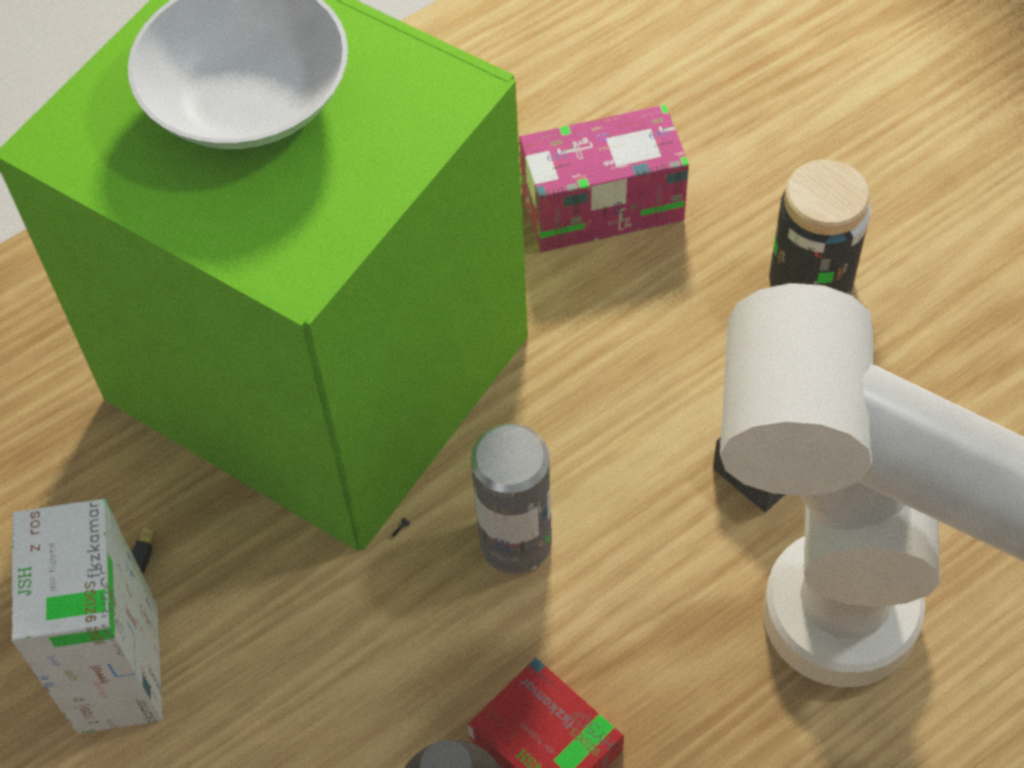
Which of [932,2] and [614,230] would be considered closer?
[614,230]

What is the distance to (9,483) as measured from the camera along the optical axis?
1.320m

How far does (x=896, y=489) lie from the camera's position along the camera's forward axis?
971mm

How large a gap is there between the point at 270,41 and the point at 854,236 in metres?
0.457

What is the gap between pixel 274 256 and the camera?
1050 mm

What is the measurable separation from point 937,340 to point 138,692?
66.1 centimetres

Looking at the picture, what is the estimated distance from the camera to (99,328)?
4.049ft

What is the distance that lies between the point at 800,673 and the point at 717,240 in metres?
0.380

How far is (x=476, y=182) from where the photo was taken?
1139mm

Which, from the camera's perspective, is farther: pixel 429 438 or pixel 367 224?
pixel 429 438

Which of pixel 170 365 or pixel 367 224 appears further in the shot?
pixel 170 365

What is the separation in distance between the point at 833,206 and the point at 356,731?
514mm

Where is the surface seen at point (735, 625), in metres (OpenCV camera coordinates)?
(0.160, 0.172, 1.238)

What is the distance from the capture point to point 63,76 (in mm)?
2666

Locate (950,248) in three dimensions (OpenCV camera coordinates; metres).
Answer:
(0.355, -0.110, 1.404)

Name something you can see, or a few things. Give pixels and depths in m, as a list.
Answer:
- box (544, 725): 1.173 m

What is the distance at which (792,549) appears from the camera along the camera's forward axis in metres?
1.229

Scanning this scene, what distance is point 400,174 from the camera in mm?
1080
